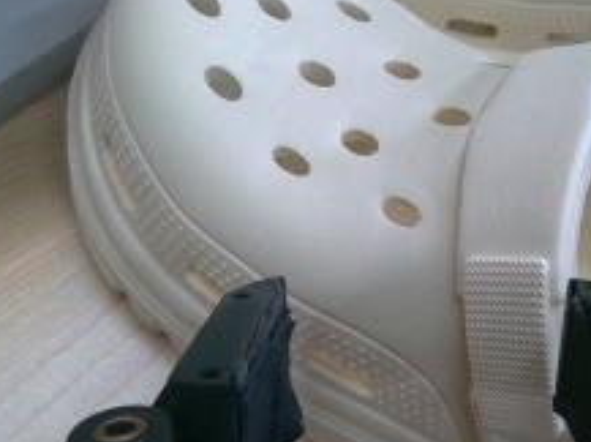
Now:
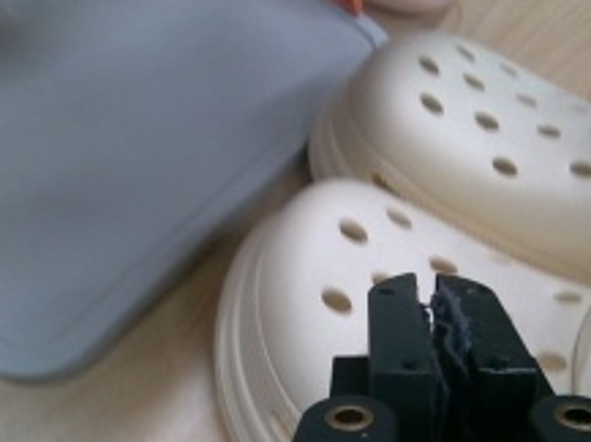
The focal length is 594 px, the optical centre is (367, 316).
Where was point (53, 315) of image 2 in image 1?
out of view
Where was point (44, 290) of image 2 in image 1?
out of view
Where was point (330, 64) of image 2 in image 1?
out of view
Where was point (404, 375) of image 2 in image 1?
on the gripper
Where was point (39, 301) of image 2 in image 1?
out of view
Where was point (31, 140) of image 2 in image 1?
out of view
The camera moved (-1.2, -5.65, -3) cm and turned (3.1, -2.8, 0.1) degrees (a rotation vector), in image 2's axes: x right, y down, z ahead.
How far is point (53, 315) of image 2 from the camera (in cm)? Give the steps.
In image 1: out of view, so can't triangulate
Depth by eye ≈ 20.3 cm
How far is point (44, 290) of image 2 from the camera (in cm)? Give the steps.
In image 1: out of view, so can't triangulate
Depth by eye ≈ 20.6 cm
